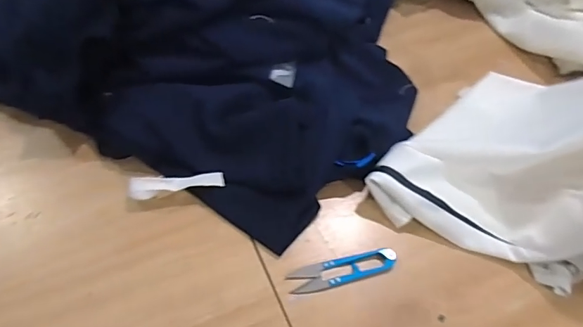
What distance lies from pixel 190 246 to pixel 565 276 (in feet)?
1.349

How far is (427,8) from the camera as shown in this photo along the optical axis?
2.369 ft

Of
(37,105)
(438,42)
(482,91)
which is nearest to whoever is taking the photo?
(37,105)

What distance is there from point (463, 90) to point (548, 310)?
300 mm

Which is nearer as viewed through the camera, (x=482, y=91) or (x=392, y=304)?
(x=392, y=304)

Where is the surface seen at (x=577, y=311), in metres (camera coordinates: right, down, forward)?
(0.304, 0.157, 0.465)

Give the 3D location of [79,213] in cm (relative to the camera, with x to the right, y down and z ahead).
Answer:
(-24.2, 5.7, 49.3)

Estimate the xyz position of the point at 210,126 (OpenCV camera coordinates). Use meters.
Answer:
(-0.094, -0.043, 0.504)

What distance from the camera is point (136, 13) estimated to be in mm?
488

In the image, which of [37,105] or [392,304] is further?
[37,105]

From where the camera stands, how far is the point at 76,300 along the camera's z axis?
0.436 m

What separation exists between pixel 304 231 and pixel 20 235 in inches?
12.37

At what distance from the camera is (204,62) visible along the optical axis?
50.1 cm

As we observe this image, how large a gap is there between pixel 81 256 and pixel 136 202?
3.19 inches

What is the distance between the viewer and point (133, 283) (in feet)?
1.475

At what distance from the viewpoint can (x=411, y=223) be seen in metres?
0.500

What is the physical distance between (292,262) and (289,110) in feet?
0.574

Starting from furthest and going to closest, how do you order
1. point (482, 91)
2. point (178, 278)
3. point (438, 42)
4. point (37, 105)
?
point (438, 42) > point (482, 91) > point (37, 105) > point (178, 278)

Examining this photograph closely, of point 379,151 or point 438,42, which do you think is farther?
point 438,42

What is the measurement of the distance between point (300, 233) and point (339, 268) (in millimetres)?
58

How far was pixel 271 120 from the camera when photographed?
0.505 meters

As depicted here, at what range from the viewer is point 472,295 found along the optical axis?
47.1cm

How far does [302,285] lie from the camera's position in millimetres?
464
